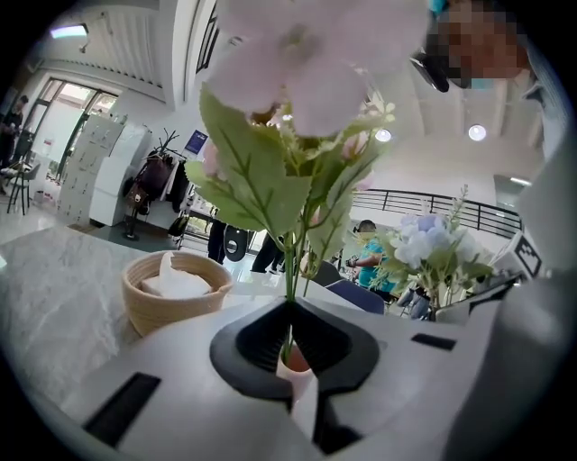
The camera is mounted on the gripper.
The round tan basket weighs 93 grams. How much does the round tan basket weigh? The round tan basket weighs 93 grams.
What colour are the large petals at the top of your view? The large petals are pale pink.
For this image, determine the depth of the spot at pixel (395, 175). 4.16 metres
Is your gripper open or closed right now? The gripper is mostly closed, with its black jaws brought together around the flower stems.
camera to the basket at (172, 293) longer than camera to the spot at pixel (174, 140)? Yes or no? no
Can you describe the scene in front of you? Artificial-looking flowers with green leaves stand upright right in front of the gripper, with a round tan basket holding something white to the left. More flowers in white and pale blue are on the right. Behind them is a bright indoor space with people, a coat rack, white cabinets and a black railing higher up.
